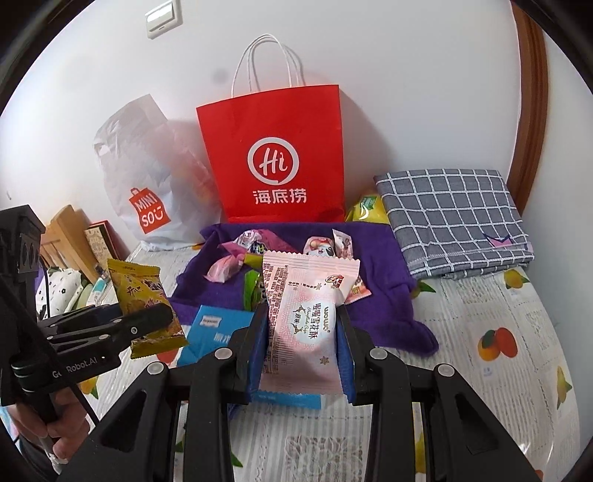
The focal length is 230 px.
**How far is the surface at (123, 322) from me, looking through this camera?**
11.4 cm

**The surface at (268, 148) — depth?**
32.9 cm

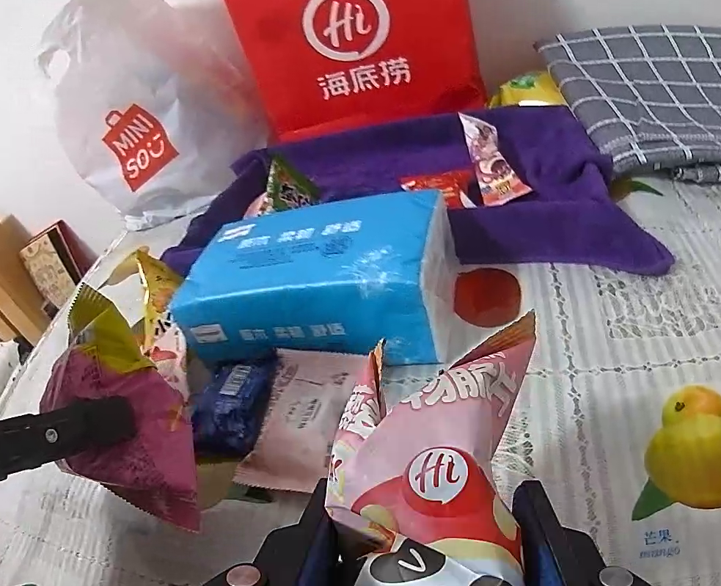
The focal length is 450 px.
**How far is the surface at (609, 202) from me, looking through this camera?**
23.5 cm

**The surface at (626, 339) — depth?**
20.3 cm

